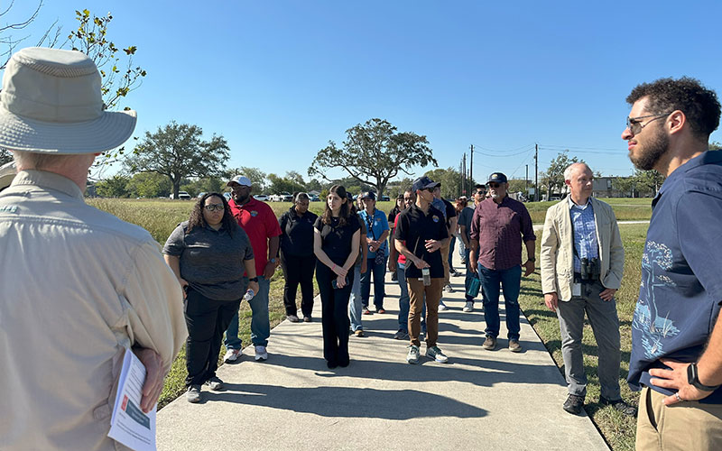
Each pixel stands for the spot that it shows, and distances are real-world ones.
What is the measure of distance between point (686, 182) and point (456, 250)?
1440 centimetres

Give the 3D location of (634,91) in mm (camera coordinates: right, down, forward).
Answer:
(1356, -666, 2100)

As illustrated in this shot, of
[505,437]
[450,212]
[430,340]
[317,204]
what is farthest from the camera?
[317,204]

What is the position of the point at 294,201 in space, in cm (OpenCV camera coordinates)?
(-108, -39, 689)

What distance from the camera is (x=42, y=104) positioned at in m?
1.26

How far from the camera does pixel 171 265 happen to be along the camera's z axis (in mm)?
4051

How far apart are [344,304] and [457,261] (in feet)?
29.8

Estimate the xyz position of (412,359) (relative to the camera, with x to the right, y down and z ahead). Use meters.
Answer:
(0.60, 1.55, 4.88)

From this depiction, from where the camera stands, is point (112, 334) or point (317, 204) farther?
point (317, 204)

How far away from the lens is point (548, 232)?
4.11 m

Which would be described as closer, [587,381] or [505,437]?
[505,437]

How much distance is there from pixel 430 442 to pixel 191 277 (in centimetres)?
256

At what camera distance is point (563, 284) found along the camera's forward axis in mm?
3889

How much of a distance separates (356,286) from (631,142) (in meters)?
4.34

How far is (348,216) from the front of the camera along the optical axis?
203 inches

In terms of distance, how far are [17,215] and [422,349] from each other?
4.90 m

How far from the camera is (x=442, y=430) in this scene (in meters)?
3.44

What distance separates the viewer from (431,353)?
503 centimetres

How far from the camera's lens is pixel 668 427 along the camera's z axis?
1706mm

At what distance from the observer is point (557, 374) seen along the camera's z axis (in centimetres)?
456

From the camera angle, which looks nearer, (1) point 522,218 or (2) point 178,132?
(1) point 522,218

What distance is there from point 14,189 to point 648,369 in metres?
2.40

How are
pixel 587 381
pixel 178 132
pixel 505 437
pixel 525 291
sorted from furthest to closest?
pixel 178 132
pixel 525 291
pixel 587 381
pixel 505 437
